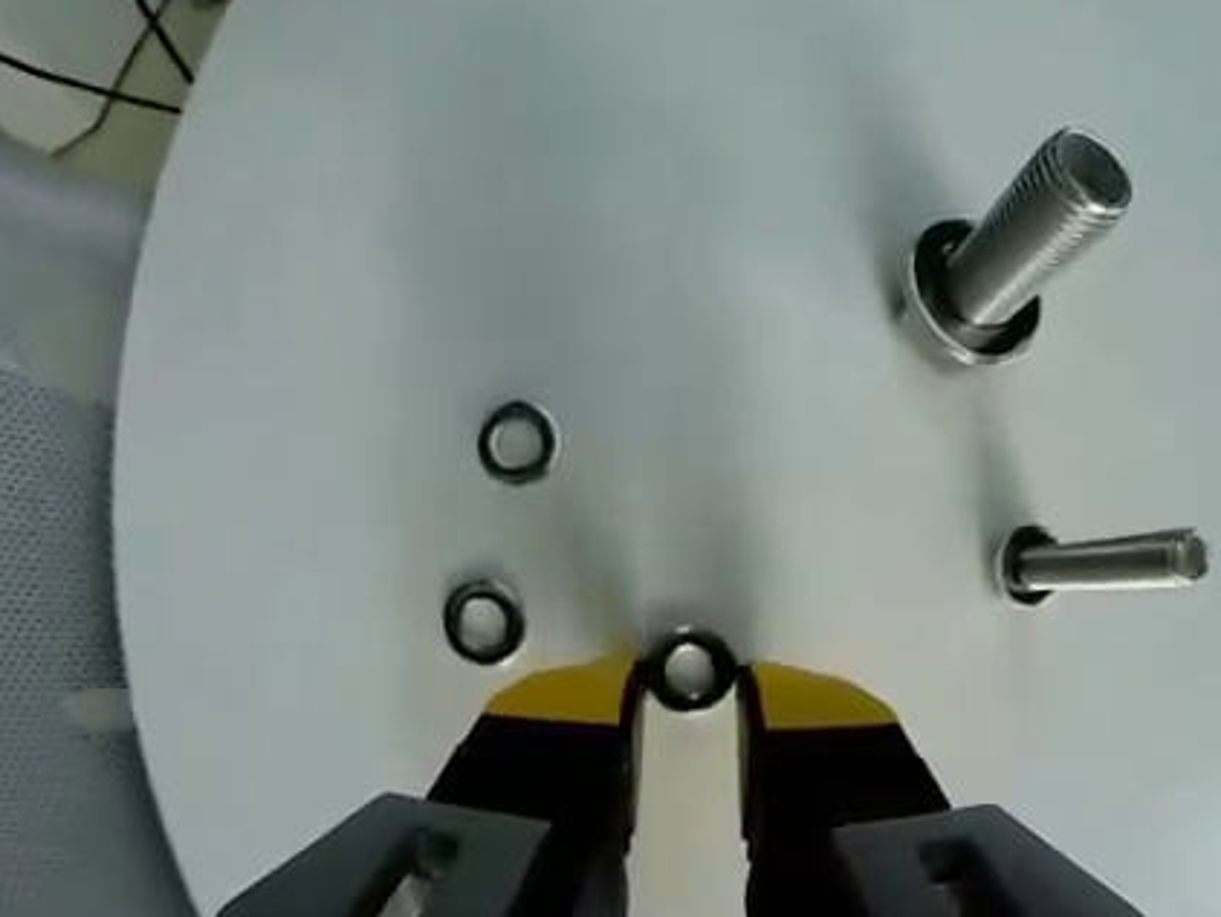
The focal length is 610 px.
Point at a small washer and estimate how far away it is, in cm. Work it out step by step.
Pixel: (516, 444)
Edges: (517, 400), (517, 484)
Apparent size = 484 - 400 = 84 px
Real size: about 2.0 cm
Distance = focal length * real size / apparent size = 610 * 2.0 / 84 = 14.5 cm
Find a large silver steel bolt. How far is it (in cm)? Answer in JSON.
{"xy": [973, 279], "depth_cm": 11.7}
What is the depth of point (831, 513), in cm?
13.4
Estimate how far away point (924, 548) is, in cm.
13.1
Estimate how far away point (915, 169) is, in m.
0.159
